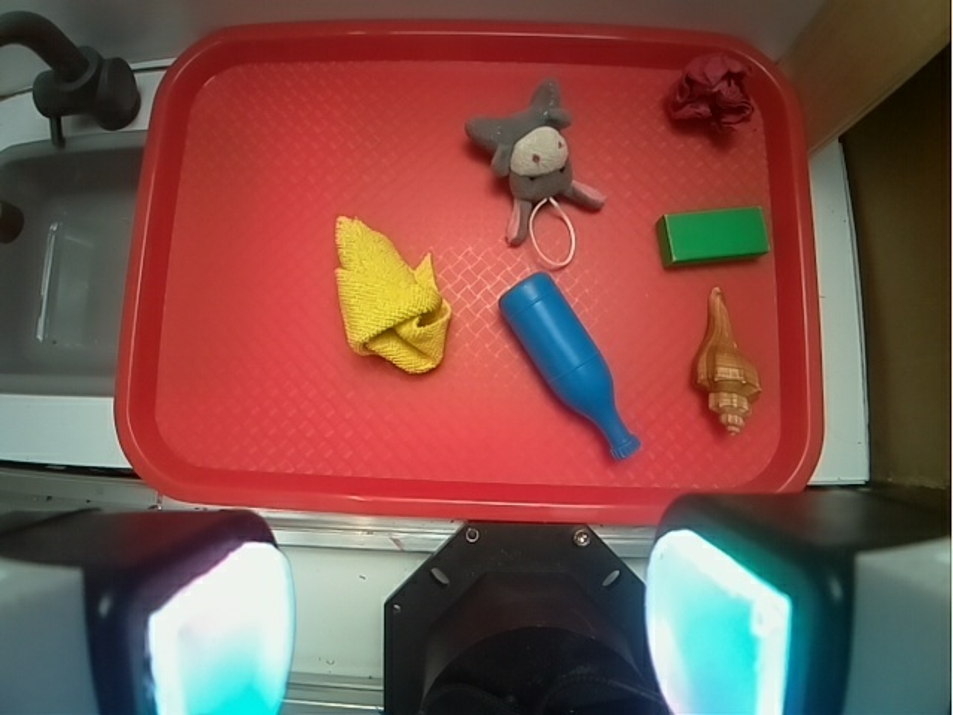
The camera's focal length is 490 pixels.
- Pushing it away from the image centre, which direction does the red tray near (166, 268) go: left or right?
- Left
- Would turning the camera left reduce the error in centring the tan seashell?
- No
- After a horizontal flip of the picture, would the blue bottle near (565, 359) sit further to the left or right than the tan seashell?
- Right
